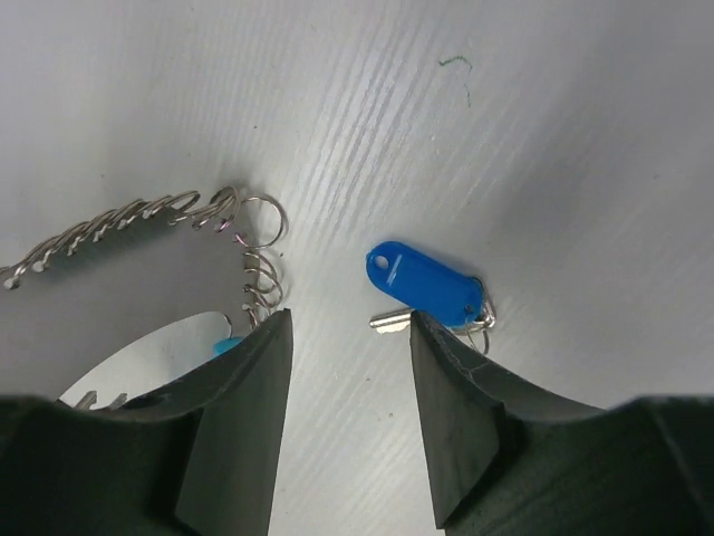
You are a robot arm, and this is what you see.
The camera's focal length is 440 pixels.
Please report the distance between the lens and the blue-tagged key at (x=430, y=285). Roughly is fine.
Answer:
17 cm
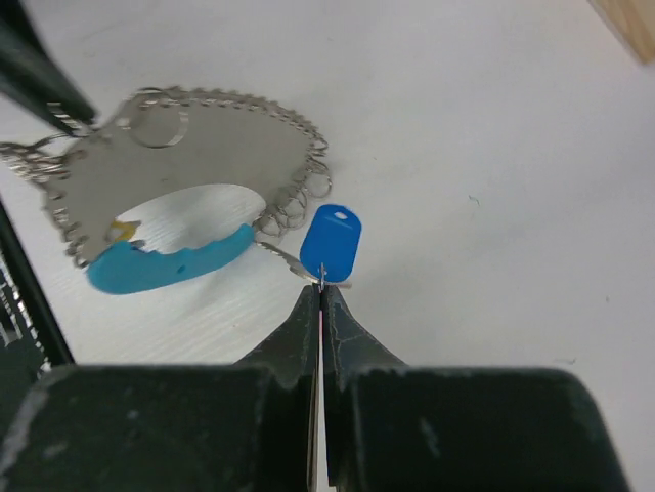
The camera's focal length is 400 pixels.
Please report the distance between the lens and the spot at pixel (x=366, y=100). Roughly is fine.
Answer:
31 cm
